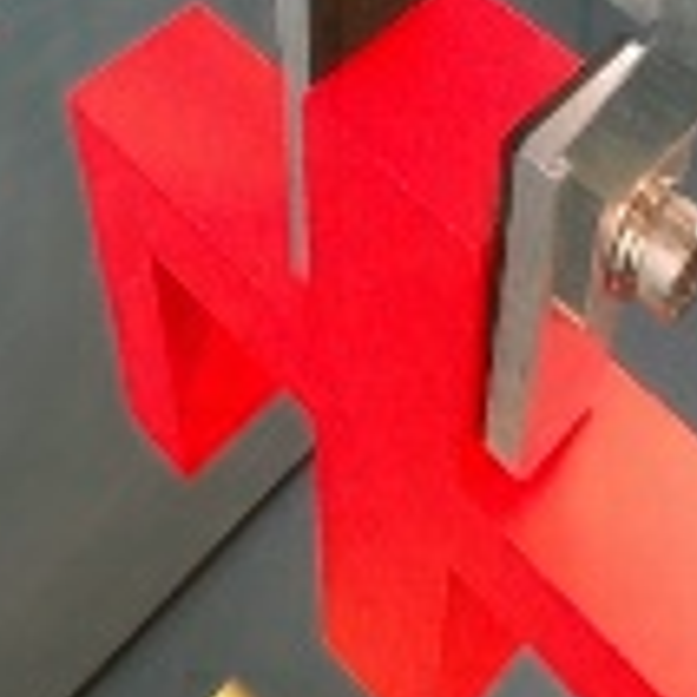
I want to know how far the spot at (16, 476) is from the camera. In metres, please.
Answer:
0.437
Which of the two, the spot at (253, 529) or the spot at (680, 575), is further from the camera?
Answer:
spot at (253, 529)
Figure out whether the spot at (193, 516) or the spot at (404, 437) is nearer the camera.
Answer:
spot at (404, 437)
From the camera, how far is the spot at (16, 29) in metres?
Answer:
0.454
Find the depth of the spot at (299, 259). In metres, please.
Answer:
0.170
